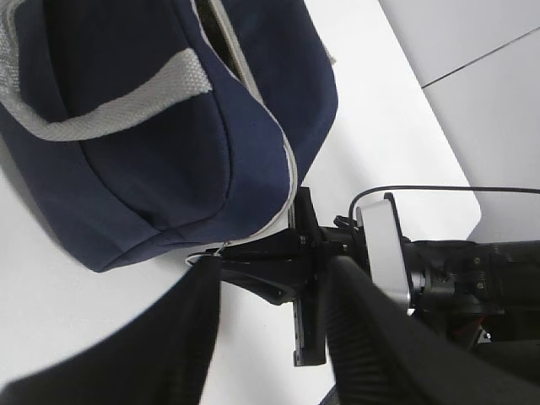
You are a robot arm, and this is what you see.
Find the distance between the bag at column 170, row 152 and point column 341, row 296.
around 12.9 cm

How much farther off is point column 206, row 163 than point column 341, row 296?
around 9.0 cm

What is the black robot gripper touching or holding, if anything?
It seems to be at the edge of a dark navy fabric item with light trim.

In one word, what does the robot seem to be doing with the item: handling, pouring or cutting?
Handling

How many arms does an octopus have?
An octopus has eight arms.

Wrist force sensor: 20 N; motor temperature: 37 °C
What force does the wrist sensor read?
20 N

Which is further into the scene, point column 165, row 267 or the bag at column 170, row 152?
point column 165, row 267

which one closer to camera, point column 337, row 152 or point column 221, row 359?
point column 221, row 359

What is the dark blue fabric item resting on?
A white surface

